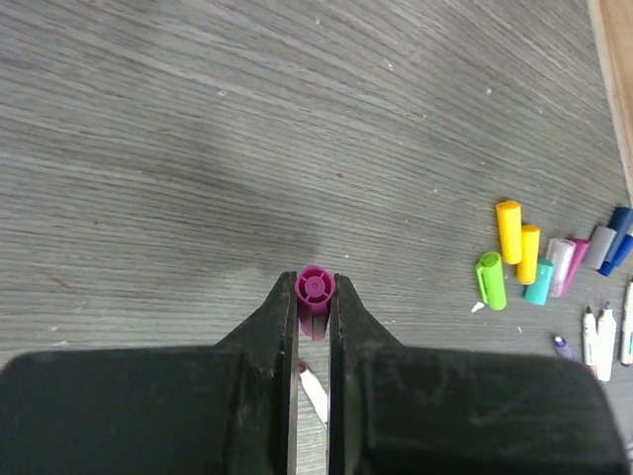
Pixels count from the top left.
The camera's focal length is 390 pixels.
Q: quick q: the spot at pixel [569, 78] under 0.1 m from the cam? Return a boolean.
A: False
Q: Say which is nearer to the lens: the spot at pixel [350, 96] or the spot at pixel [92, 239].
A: spot at pixel [92, 239]
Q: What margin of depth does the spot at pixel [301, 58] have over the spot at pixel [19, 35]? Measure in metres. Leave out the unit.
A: 0.04
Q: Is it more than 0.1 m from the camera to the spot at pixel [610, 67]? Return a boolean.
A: True
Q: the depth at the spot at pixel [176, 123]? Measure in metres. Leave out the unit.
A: 0.12
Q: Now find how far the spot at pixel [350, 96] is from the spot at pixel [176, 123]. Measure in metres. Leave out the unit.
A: 0.07
